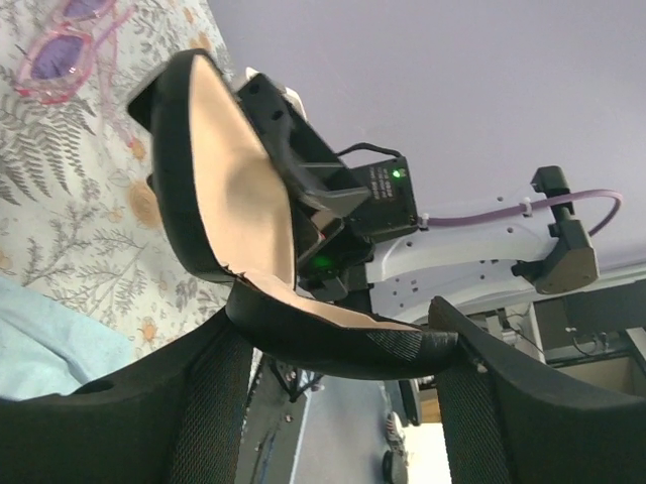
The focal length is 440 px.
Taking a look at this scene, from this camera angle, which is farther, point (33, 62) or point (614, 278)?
point (614, 278)

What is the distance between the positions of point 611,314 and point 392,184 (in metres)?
1.083

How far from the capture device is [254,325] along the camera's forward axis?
0.104 meters

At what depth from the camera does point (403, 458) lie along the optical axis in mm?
933

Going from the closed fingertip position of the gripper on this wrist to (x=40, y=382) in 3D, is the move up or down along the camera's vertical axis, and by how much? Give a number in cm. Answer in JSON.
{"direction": "down", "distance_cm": 6.7}

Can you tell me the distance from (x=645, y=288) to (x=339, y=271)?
41.02 inches

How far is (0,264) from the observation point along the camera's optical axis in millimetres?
274

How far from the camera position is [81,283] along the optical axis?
32.6 cm

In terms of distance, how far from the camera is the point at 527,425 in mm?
64

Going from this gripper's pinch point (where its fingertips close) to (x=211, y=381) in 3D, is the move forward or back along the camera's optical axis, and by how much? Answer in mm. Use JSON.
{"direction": "back", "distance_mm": 53}

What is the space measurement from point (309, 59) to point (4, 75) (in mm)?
508

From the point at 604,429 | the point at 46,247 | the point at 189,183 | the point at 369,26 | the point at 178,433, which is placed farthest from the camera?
the point at 369,26

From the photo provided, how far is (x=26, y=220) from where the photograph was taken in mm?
299

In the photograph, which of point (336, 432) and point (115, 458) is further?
point (336, 432)

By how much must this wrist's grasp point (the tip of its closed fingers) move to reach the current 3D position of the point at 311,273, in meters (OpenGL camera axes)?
(-0.017, -0.007, -0.228)

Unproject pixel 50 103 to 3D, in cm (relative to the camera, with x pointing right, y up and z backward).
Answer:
(-20.3, 10.4, -33.8)

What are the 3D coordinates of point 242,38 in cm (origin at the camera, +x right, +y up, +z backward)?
(-13.3, 34.0, -73.5)

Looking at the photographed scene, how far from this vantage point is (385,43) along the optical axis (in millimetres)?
710

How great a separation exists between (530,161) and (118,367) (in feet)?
2.405

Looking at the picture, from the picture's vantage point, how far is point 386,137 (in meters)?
0.786

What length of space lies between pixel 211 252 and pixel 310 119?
2.328 feet

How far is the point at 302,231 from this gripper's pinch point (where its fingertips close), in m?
0.109

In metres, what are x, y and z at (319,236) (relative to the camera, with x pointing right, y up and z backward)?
(-0.002, 0.003, -0.260)

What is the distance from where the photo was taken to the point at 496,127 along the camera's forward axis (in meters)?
0.751

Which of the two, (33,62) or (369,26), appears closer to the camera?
(33,62)

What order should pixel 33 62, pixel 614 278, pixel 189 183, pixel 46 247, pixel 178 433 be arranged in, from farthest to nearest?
pixel 614 278, pixel 33 62, pixel 46 247, pixel 189 183, pixel 178 433

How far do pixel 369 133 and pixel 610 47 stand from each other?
41.4cm
